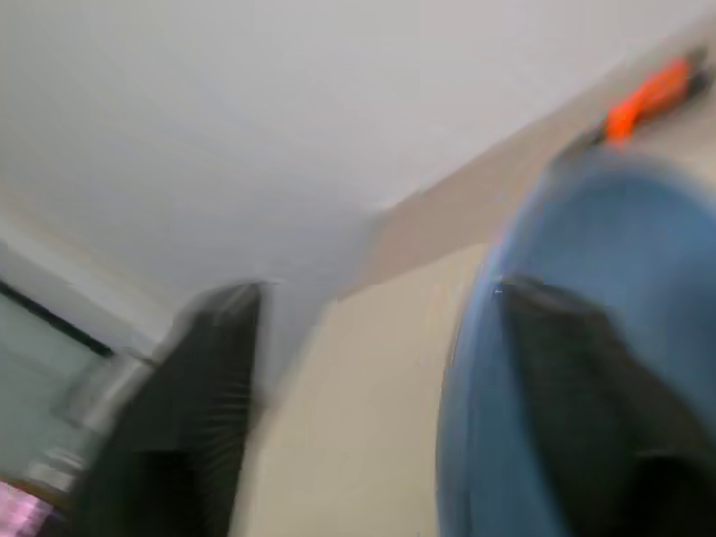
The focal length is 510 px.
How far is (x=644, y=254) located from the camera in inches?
5.90

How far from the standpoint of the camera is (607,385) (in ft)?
0.23

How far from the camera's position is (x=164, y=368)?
7.1 centimetres

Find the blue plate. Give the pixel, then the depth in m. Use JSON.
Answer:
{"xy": [647, 251], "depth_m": 0.150}

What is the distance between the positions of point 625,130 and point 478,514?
1.695ft

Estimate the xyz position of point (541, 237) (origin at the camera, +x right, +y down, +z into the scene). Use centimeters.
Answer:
(4.5, -0.8, 12.6)

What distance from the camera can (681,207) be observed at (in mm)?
151

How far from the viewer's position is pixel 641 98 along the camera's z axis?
1.704 feet

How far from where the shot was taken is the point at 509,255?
11.3 centimetres

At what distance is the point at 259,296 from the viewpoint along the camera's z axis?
0.10 metres

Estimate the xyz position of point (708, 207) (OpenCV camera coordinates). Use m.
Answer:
(0.103, -0.018, 0.154)

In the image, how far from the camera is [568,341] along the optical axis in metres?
0.08

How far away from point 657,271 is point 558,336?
92 mm
